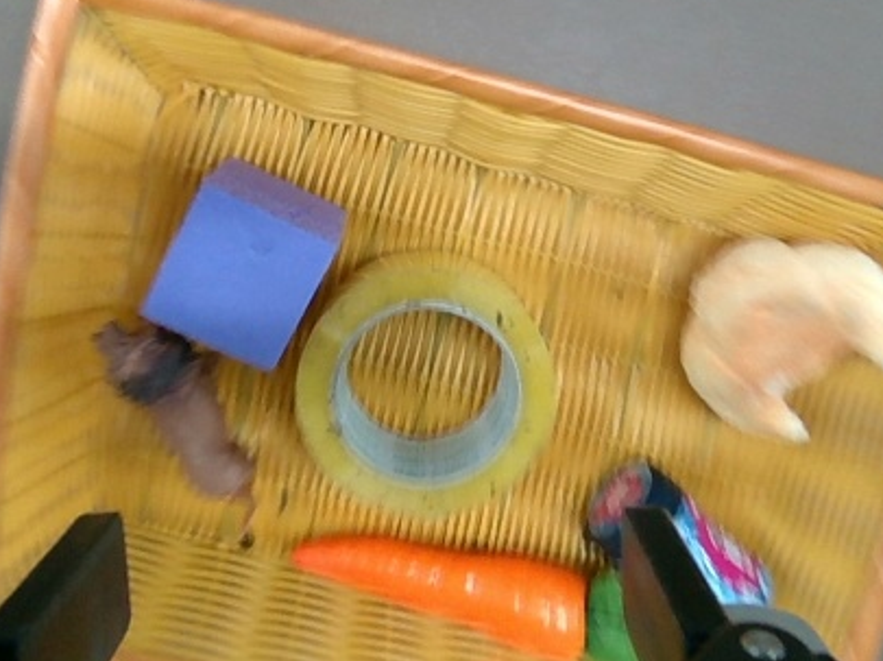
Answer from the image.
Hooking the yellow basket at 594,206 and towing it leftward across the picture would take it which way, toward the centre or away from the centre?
toward the centre
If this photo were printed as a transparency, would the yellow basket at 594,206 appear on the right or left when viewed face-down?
left
